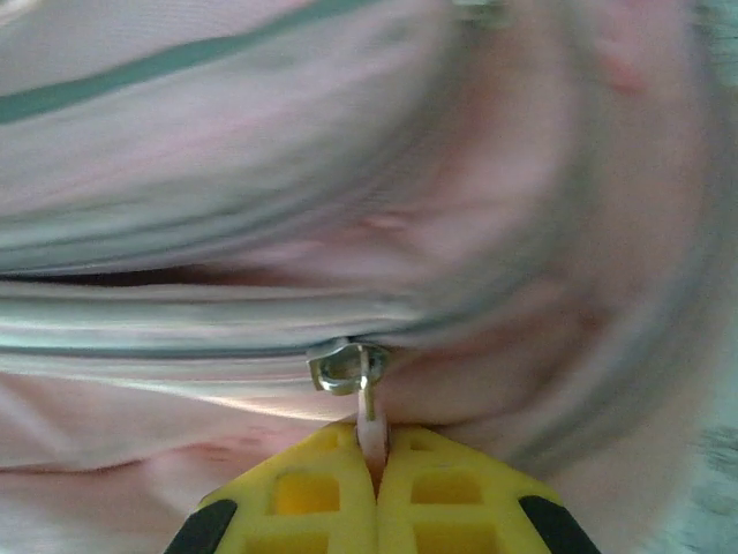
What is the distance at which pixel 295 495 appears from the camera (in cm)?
7.2

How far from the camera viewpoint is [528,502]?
0.06 m

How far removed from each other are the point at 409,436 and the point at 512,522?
0.03 m

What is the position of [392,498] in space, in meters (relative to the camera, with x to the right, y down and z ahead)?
(0.003, 0.031, 0.064)

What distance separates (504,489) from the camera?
6.5 centimetres

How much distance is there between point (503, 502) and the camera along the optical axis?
0.06 metres

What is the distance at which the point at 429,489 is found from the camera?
0.233ft

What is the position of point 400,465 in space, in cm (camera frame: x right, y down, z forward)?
(0.5, 3.1, 7.3)

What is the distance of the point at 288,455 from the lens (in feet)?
0.25

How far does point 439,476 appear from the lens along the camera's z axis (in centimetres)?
7.2

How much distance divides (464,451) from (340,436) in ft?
0.07

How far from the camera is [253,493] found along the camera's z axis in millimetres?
65

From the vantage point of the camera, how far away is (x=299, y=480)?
7.1cm

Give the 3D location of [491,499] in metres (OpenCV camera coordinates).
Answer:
(0.017, 0.032, 0.064)
